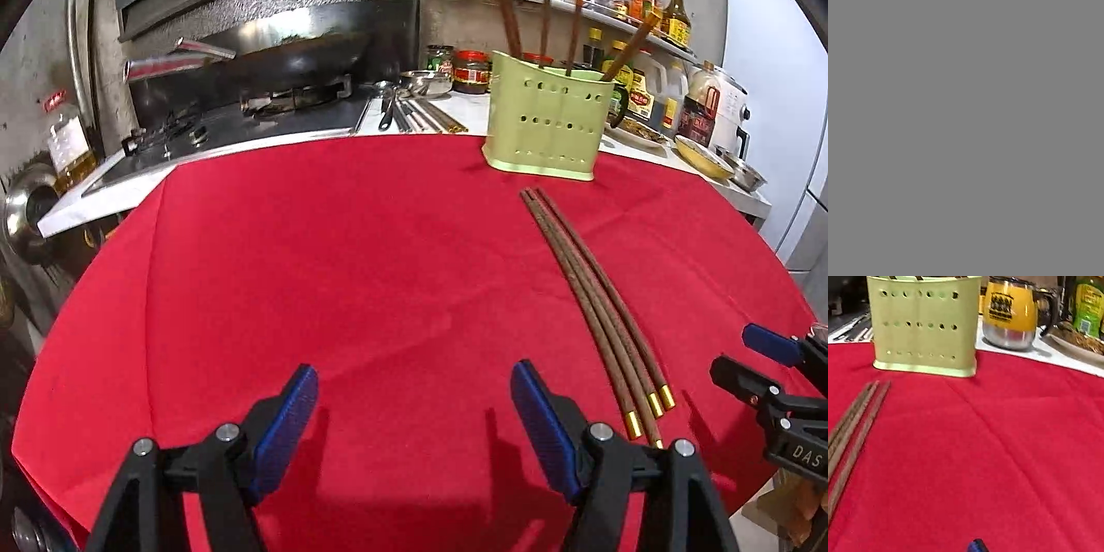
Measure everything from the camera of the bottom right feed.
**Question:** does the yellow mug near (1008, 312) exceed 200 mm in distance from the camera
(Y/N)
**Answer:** Y

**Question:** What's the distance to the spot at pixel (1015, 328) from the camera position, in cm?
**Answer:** 46.6 cm

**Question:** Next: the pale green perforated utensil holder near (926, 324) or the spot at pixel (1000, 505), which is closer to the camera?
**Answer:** the spot at pixel (1000, 505)

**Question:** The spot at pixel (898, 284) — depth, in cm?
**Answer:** 29.2 cm

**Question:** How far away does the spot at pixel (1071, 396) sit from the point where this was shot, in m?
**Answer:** 0.354 m

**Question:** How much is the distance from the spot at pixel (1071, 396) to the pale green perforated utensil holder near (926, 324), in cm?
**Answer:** 21.0 cm

